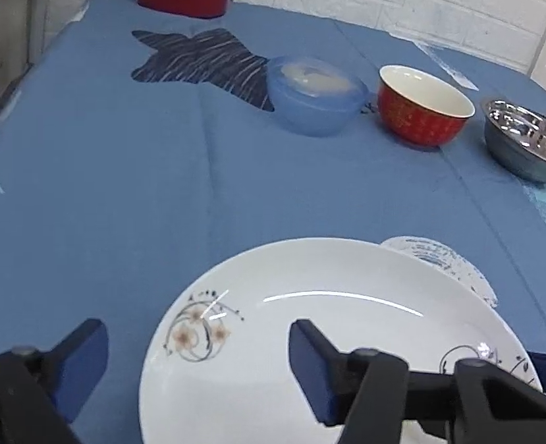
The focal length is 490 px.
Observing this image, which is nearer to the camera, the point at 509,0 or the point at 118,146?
the point at 118,146

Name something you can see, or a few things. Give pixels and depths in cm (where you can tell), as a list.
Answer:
- steel bowl (531,141)
- red bowl (426,105)
- white flowered plate (367,300): 24.6 cm
- blue bowl (317,95): 44.3 cm

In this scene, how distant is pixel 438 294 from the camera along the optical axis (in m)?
0.242

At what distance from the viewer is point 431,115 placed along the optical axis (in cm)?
44.9

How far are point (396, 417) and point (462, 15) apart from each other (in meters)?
0.954

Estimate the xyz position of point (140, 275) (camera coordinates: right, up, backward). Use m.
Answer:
(-0.077, -0.031, -0.281)

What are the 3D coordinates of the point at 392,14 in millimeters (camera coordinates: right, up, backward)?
(229, 378, -835)

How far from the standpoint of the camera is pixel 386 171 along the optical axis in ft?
1.448

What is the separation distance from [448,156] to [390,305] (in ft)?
1.001

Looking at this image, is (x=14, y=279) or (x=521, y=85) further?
(x=521, y=85)

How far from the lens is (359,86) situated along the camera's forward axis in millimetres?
468

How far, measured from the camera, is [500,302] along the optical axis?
1.124 feet

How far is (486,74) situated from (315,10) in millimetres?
335

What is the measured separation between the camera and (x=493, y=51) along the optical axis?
0.908m

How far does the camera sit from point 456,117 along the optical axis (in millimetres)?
451

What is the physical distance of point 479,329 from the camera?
22.7 cm

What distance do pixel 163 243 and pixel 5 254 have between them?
99 millimetres

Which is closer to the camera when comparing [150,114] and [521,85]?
[150,114]
